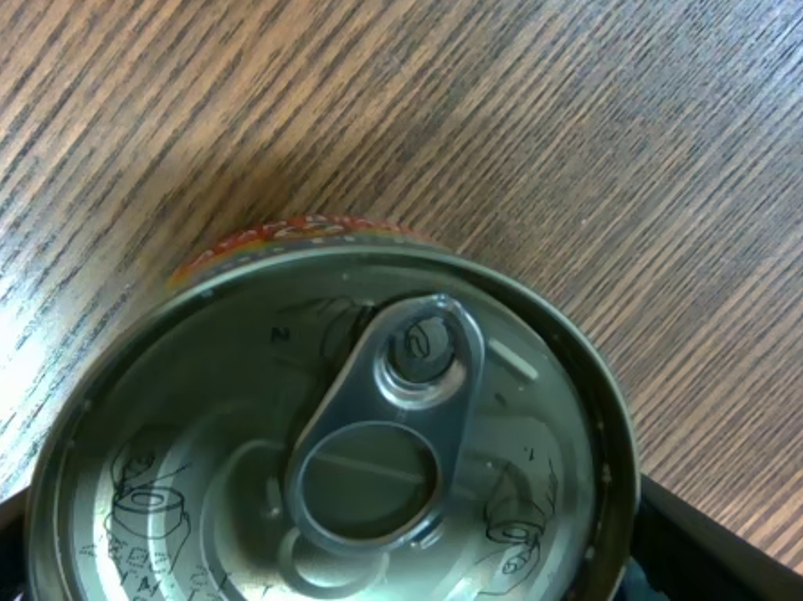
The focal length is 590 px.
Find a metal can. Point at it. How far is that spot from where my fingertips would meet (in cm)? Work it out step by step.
Where the fingertips would meet: pixel (340, 485), depth ≈ 9.5 cm
Metal can: pixel (342, 436), depth ≈ 7.3 cm
Forward = object depth − fingertip depth = 7.3 − 9.5 = -2.2 cm
Right of the fingertips ≈ 0.0 cm
Down from the fingertips ≈ -1.4 cm
Distance = √(forward² + right² + down²) = √((-2.2)² + 0.0² + (-1.4)²) = 2.6 cm
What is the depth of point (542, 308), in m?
0.07
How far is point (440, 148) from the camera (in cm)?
9.5
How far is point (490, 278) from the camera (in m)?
0.07
